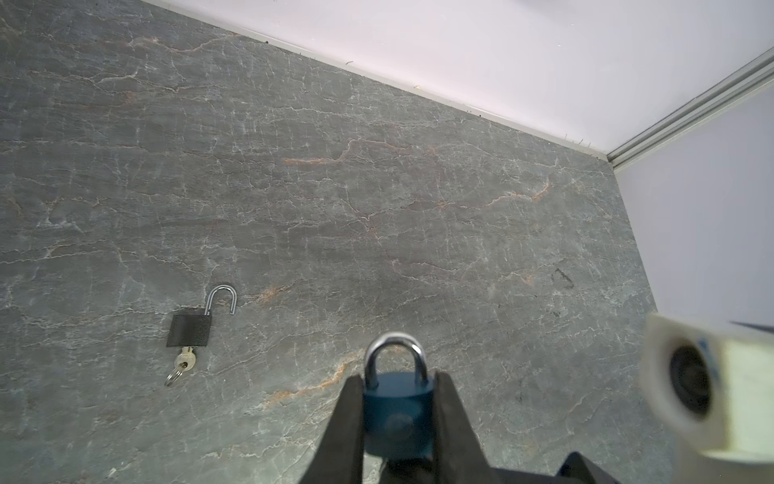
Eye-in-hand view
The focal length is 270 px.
If the blue padlock at (399, 392) were pushed straight toward the black padlock at (189, 330), which way would it move from the camera's view, right or left?
left
If a laser pointer's dot moved from the black padlock at (189, 330) to the silver shackle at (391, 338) on a screen displaying this picture, would it travel right or left?
right
Which would a tape measure from the camera show a bigger reading for, the black padlock at (189, 330) or the blue padlock at (399, 392)?
the black padlock
